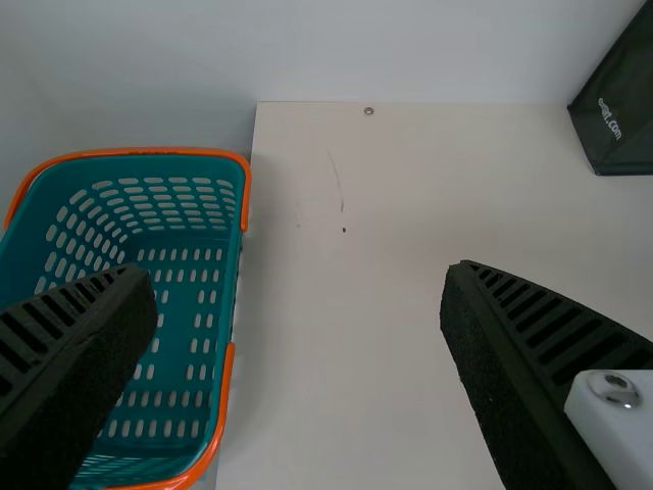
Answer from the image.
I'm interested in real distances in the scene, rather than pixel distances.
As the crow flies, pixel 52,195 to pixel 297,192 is 30.0 centimetres.
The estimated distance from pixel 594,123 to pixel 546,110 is 7.5 centimetres.
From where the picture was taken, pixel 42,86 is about 57.8 centimetres away.
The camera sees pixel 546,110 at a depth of 60.0 centimetres.
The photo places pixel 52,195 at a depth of 48.0 centimetres.
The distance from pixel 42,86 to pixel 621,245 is 82.5 centimetres.
